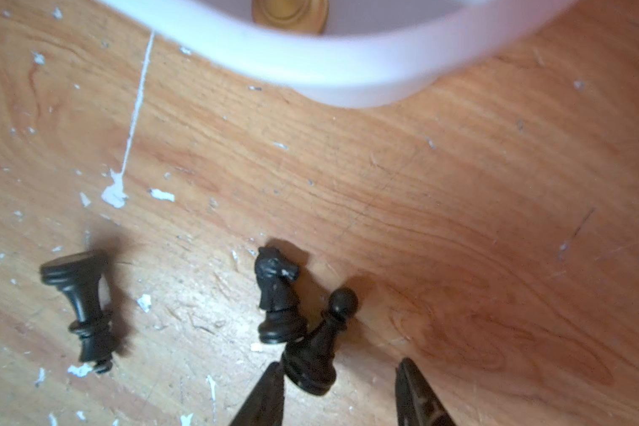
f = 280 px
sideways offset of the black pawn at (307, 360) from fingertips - left by 0.013 m
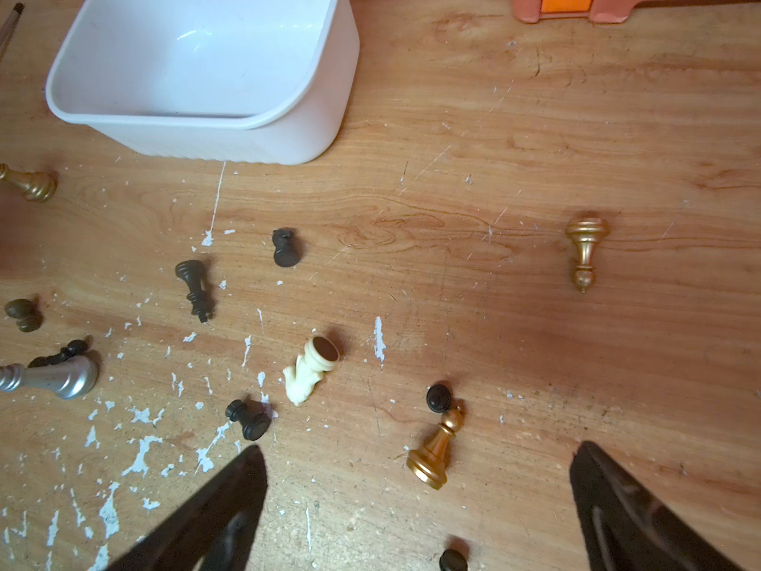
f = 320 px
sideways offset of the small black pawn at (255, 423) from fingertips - left by 0.111 m
